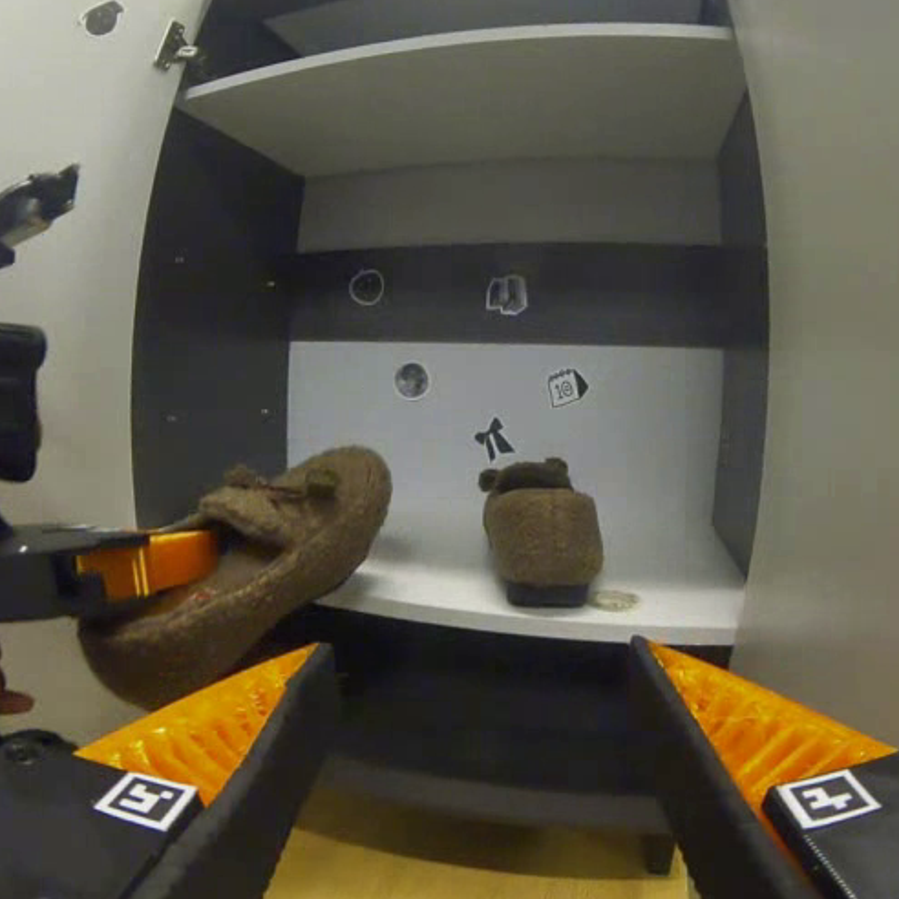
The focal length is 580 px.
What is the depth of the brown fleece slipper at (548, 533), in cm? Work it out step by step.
Real span ≈ 7.4 cm
Opposite edges: (491, 544), (599, 525)
Span in the image = √((599 - 491)² + (544 - 525)²) = 110 px
Distance = focal length · real span / span in the image = 580 · 7.4 / 110 = 39.0 cm
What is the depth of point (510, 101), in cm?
45.5
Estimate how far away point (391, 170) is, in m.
0.64
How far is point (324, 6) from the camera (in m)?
0.46
